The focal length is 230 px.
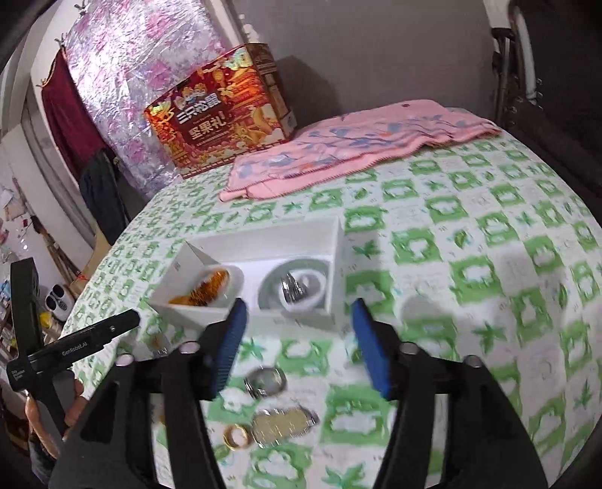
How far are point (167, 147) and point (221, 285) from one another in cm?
60.8

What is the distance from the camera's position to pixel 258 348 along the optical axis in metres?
0.174

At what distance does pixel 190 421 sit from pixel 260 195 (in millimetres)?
326

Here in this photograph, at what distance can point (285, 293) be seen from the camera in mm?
203

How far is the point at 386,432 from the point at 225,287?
200mm

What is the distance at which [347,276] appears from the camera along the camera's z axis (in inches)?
7.78

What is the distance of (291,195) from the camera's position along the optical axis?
32.6 cm

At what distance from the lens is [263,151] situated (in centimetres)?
50.9

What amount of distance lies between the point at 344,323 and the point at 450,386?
112 mm

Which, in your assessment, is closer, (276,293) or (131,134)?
(276,293)

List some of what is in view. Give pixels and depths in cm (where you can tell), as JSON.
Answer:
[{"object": "green bangle", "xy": [269, 280]}, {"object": "red gift box", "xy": [222, 120], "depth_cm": 50.5}, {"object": "folded pink cloth", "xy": [350, 143], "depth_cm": 37.8}, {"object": "white box", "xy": [339, 263]}, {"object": "gold ring", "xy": [237, 436]}, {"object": "amber bead bracelet", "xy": [203, 290]}]

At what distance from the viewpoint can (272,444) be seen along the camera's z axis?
113mm

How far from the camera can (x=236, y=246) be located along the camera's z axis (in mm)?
244

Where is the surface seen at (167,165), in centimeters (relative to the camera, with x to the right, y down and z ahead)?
(-52.8, -32.5, 77.7)

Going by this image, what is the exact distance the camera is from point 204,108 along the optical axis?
48.1 cm

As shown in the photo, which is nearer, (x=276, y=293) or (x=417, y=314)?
(x=417, y=314)

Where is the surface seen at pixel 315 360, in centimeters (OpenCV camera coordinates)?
(1.1, 8.2, 15.3)

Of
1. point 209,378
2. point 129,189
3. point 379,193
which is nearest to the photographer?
point 209,378
